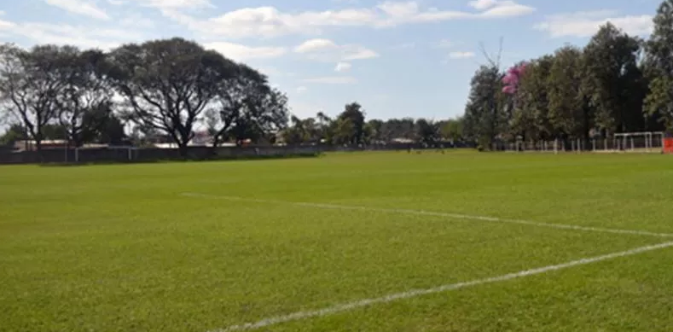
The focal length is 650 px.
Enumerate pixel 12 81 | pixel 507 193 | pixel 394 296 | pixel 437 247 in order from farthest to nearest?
pixel 12 81 > pixel 507 193 > pixel 437 247 > pixel 394 296

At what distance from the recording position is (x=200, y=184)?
2711 centimetres

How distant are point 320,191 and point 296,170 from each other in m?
20.1

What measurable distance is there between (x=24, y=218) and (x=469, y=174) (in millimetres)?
19283

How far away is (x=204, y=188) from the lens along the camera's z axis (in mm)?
24799

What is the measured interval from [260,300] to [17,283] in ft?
10.0

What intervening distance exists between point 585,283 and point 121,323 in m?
4.29

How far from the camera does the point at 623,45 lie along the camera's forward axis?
7282 cm

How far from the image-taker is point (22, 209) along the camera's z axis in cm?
1730

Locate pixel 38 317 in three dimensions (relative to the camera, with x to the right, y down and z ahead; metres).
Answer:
(-2.59, 1.32, 5.79)

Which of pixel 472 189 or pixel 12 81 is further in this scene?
pixel 12 81

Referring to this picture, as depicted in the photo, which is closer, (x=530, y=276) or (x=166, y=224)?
(x=530, y=276)

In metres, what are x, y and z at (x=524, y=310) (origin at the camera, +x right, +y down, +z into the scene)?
(1.57, 1.21, 5.40)

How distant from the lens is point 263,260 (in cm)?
829

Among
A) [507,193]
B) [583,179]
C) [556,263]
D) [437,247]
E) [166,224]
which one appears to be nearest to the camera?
[556,263]

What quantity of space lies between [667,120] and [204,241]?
66038 millimetres

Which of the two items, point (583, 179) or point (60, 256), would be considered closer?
point (60, 256)

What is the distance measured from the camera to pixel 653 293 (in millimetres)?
5773

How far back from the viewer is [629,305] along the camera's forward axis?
17.8 feet

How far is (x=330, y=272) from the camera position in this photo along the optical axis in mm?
7301

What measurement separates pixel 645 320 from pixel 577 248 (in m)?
3.42

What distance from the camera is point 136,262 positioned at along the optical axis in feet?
28.0

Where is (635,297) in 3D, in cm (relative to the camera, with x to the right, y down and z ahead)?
(265, 117, 567)
